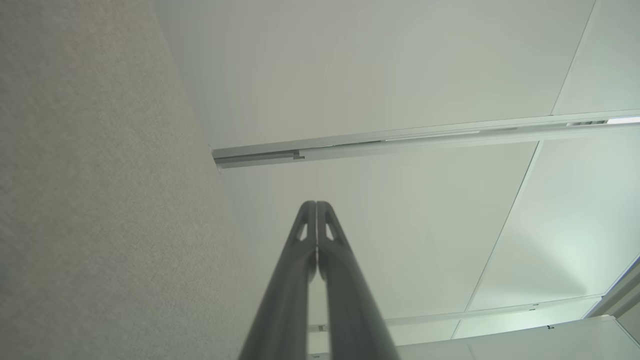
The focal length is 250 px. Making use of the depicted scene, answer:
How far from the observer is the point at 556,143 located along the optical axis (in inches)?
26.14

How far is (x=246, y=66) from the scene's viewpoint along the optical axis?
575 millimetres

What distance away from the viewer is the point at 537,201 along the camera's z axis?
0.76m

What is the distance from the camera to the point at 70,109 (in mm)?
158

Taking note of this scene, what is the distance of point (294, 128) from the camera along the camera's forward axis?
664 mm

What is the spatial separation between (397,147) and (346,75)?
0.24m

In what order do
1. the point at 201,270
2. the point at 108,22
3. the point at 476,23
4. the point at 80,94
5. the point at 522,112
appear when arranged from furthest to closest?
the point at 522,112
the point at 476,23
the point at 201,270
the point at 108,22
the point at 80,94

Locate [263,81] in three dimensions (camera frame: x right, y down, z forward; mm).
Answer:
(-132, -221, 595)

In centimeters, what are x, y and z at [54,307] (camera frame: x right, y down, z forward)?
(-15.3, 7.9, 13.3)

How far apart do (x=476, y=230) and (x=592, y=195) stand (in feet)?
1.24

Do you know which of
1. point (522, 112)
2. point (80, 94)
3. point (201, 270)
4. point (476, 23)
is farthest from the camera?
point (522, 112)

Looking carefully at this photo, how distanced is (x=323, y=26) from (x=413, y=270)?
0.88 metres

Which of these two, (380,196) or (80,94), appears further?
(380,196)

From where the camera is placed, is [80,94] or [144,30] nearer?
[80,94]

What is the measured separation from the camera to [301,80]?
23.47 inches

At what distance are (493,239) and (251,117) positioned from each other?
907mm

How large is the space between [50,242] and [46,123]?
0.07 metres

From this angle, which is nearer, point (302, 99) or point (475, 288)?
point (302, 99)

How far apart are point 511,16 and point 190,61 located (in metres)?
0.72

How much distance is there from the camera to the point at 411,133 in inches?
25.96

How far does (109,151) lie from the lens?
0.19 metres

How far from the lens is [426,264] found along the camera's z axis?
0.92 meters

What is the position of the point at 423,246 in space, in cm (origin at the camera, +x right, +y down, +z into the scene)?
(37.5, 26.1, 86.8)
